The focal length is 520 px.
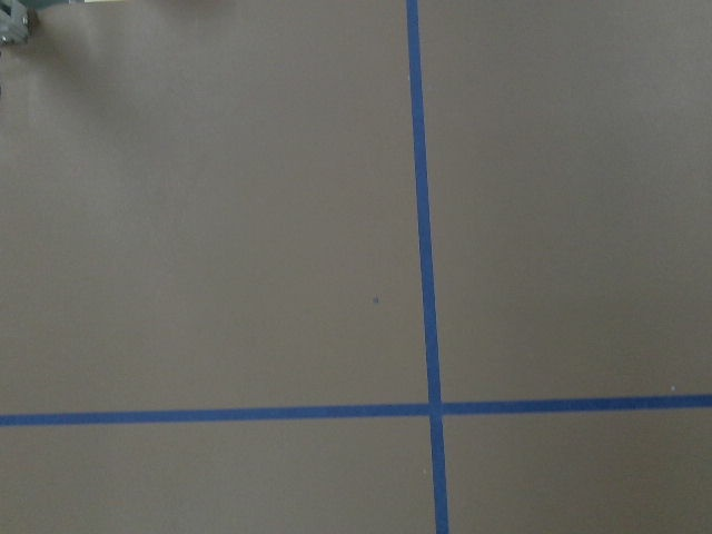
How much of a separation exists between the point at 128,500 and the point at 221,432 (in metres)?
0.100

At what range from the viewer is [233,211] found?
45.7 cm

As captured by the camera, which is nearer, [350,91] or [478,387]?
[478,387]

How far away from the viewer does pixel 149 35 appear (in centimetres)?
48.8

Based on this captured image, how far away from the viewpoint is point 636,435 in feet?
1.301

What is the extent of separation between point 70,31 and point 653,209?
55.4 cm

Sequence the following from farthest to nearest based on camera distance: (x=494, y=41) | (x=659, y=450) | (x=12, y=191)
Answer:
(x=12, y=191)
(x=494, y=41)
(x=659, y=450)

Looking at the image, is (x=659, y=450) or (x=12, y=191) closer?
(x=659, y=450)

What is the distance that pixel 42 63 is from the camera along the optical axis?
1.633ft

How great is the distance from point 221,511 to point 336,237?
0.248m

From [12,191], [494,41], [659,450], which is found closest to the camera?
[659,450]

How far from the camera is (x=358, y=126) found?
1.485ft

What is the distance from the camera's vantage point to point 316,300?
439mm

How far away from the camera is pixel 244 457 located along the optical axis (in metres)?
0.431

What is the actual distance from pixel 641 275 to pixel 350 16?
333mm

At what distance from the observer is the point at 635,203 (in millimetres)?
417

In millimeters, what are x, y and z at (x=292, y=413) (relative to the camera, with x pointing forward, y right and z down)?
(431, -53, 120)

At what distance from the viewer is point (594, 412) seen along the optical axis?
0.402 metres

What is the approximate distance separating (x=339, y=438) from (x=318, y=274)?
13.7cm

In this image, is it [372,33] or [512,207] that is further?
[372,33]

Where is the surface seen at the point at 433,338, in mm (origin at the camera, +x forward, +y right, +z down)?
(424, 63, 57)

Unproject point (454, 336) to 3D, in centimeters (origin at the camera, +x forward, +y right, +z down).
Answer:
(42.2, 8.0, 5.5)

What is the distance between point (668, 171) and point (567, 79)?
0.111m
